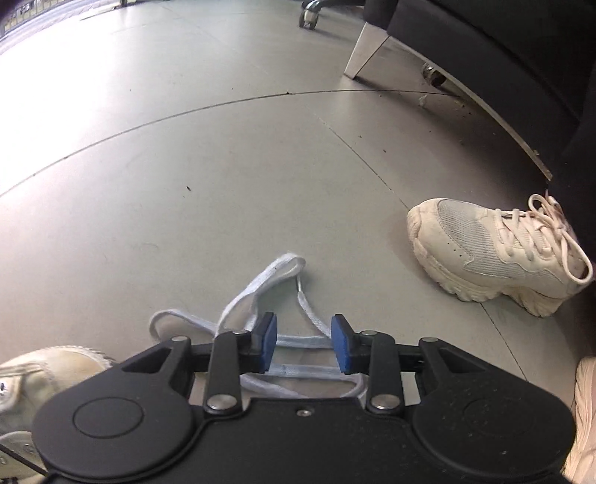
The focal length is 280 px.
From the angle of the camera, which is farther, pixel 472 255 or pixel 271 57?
pixel 271 57

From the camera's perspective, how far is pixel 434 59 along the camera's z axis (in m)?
0.300

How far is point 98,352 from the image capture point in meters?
0.132

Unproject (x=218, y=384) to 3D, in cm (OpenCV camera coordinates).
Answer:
(-2.2, 3.4, 6.3)

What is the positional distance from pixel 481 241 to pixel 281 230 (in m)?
0.169

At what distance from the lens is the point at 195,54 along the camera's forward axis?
375 millimetres

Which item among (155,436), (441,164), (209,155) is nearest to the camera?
(155,436)

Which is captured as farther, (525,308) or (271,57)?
(271,57)

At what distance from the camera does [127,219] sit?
0.189m

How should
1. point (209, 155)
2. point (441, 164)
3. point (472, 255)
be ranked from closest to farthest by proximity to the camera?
point (472, 255) → point (209, 155) → point (441, 164)

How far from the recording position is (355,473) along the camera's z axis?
0.114 ft

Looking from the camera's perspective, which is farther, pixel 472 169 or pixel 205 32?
pixel 205 32

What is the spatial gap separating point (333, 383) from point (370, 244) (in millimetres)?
121

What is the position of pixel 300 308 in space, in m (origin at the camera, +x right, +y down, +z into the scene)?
(-0.002, 0.038, 0.189)

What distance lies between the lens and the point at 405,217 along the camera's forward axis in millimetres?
264

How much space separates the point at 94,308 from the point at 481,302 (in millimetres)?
333

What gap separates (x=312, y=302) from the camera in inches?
7.62

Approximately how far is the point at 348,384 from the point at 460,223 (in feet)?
0.509

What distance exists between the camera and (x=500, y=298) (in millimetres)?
244

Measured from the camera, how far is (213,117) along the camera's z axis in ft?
0.909

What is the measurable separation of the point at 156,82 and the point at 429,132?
17.02 inches

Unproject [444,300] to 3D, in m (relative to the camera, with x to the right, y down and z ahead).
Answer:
(0.126, 0.042, 0.223)

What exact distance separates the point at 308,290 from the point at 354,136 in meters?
0.219
